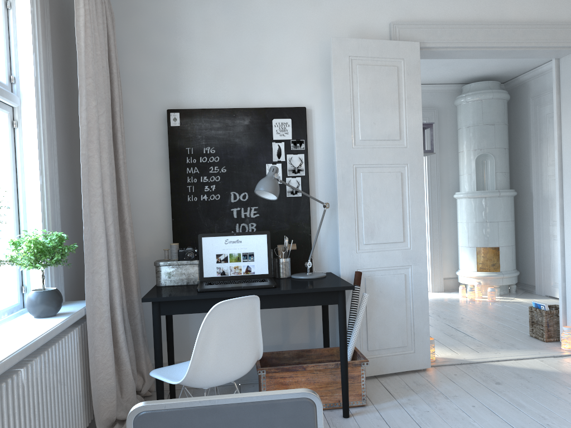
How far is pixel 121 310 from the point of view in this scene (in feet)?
9.32

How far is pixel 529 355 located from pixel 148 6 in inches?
148

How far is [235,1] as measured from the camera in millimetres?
3419

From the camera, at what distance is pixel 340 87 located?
3.34m

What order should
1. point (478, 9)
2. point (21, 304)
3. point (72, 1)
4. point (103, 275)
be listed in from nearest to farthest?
point (21, 304) → point (103, 275) → point (72, 1) → point (478, 9)

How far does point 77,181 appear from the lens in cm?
307

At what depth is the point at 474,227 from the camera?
630 centimetres

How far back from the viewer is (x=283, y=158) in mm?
3420

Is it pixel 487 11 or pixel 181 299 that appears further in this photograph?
pixel 487 11

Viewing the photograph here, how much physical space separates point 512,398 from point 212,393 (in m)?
1.88

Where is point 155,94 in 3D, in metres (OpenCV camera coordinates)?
(-0.88, -0.88, 3.37)

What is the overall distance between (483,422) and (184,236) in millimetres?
2132

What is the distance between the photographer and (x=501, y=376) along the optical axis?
338 centimetres

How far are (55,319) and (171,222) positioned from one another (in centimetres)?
130

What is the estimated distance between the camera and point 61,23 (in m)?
2.89

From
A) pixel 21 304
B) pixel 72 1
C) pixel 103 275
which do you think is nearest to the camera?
pixel 21 304

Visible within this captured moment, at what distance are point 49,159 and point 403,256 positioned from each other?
2.32 m

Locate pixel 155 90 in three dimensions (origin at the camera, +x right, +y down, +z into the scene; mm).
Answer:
(-888, -904, 3372)

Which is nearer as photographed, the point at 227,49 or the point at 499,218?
the point at 227,49

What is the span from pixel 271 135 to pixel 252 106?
0.25 m

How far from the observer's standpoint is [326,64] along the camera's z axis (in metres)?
3.50

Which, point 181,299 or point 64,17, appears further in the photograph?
point 64,17

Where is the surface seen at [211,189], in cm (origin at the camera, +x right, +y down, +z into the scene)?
(-51, -23, 337)
